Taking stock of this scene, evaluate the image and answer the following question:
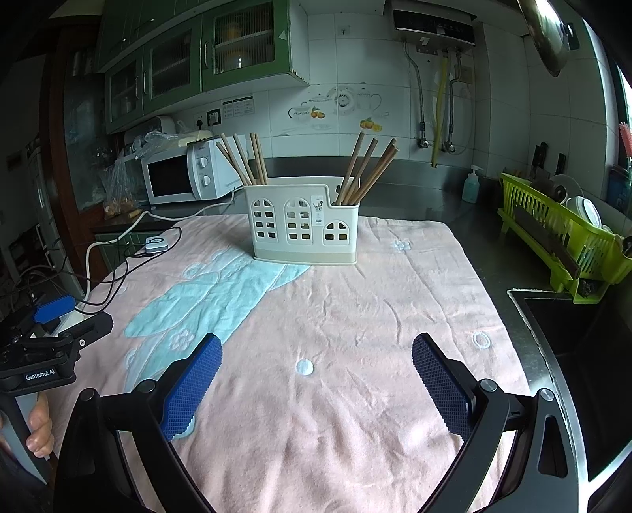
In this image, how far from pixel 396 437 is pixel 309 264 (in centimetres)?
31.6

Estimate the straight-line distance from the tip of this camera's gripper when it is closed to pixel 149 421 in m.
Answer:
0.096

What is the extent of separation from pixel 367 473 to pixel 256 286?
1.014ft

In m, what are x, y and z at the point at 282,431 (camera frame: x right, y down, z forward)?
(-0.030, 0.152, 0.190)

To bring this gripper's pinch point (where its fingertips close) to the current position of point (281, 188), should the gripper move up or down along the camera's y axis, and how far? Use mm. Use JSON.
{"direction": "up", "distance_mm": 164}

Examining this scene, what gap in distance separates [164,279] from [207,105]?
109.9 centimetres

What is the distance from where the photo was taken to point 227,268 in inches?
17.22

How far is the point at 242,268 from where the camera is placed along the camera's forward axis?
1.407ft

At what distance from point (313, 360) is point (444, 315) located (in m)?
0.191

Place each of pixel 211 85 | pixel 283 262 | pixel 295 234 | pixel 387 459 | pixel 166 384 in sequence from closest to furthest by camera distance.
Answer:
1. pixel 166 384
2. pixel 387 459
3. pixel 295 234
4. pixel 283 262
5. pixel 211 85

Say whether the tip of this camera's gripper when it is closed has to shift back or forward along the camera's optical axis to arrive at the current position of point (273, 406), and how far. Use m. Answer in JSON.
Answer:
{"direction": "forward", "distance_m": 0.084}

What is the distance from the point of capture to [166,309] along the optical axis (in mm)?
334

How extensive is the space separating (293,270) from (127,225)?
0.908 metres

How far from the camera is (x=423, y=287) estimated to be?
1.184 ft

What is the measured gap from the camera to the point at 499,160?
744mm

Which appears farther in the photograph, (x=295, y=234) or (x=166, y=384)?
(x=295, y=234)

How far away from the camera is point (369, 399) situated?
214 mm

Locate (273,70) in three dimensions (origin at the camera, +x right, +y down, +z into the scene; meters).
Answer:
(-0.144, -0.686, 0.625)

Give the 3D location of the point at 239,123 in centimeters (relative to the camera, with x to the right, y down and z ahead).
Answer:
(-38.5, -73.5, 103.3)

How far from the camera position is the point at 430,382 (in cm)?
8.5

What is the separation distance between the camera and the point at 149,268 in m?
0.447

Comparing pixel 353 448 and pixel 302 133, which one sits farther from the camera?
pixel 302 133

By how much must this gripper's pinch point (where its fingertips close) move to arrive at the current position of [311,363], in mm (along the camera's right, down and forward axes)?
(-5, 70, 130)

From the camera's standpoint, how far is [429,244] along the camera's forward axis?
19.15 inches

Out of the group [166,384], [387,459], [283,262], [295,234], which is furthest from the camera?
[283,262]

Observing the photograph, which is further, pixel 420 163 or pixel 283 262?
pixel 420 163

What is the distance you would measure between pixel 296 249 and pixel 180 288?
22.0cm
